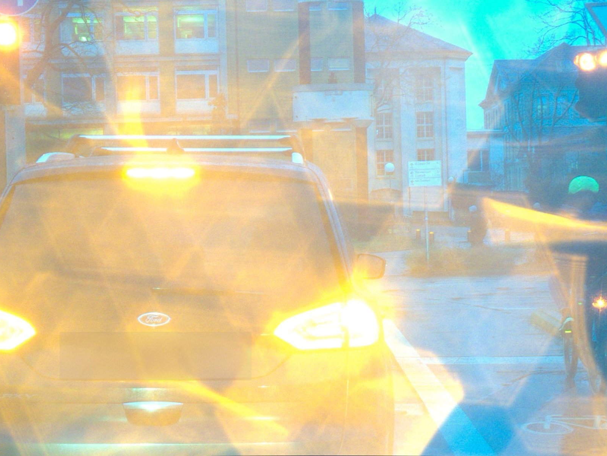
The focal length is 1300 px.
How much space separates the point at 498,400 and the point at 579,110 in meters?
2.89

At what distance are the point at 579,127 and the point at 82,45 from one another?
490cm

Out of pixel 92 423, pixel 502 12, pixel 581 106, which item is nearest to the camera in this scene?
pixel 92 423

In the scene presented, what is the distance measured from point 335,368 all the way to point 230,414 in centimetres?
41

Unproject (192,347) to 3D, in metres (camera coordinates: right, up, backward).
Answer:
(-0.40, -0.43, -4.72)

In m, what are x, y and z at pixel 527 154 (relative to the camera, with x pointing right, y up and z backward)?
(2.16, 0.70, -12.55)

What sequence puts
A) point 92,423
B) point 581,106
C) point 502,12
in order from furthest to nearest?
point 502,12 → point 581,106 → point 92,423

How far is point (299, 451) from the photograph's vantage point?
470cm

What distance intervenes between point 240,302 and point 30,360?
0.79 m

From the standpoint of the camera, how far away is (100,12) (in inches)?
500

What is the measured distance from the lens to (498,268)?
1272 cm

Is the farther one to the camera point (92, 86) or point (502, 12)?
point (502, 12)

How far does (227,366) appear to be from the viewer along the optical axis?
4.74 m

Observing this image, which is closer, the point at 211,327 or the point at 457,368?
the point at 211,327

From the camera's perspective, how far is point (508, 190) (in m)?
12.7

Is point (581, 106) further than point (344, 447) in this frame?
Yes

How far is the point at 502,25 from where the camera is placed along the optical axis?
51.3ft

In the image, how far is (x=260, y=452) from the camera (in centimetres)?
473

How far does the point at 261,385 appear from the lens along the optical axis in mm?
4730

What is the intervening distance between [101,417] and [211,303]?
1.85 feet

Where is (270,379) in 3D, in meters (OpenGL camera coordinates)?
(-0.12, -0.55, -4.76)

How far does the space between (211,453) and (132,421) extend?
1.00 ft

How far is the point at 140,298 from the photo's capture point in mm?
4747
